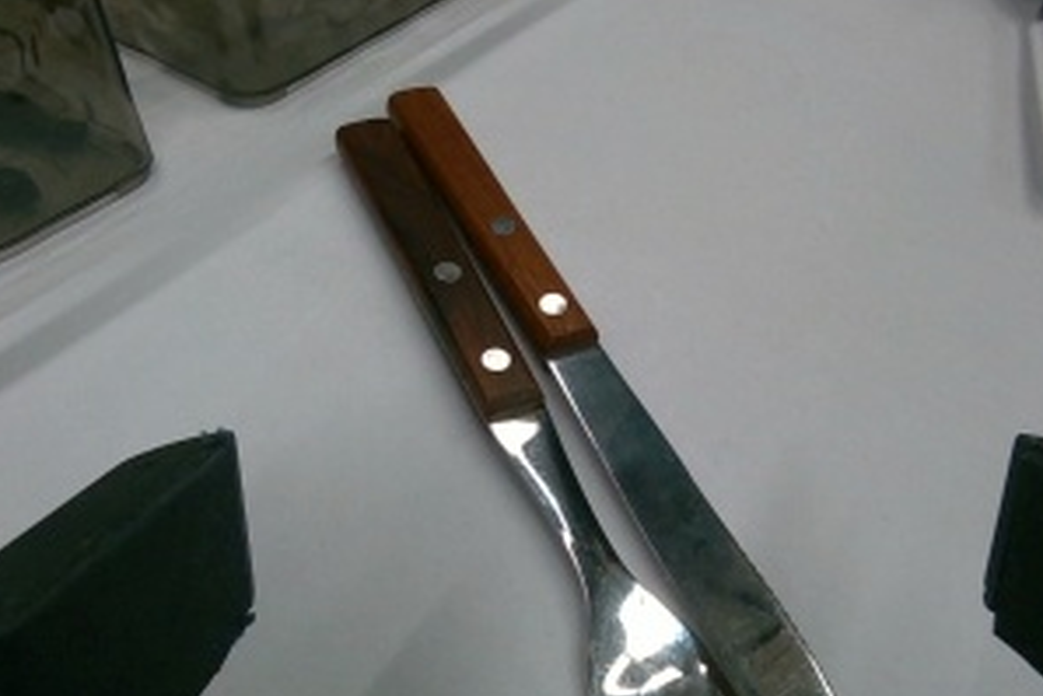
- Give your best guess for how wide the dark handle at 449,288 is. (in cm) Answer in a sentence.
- The dark handle at 449,288 is approximately 1.4 cm in width.
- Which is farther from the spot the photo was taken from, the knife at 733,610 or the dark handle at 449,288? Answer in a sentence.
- Between the knife at 733,610 and the dark handle at 449,288, the object deeper in the scene is the dark handle.
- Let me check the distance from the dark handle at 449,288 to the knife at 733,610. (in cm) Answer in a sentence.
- Going straight from the dark handle at 449,288 to the knife at 733,610 covers 8.6 cm.
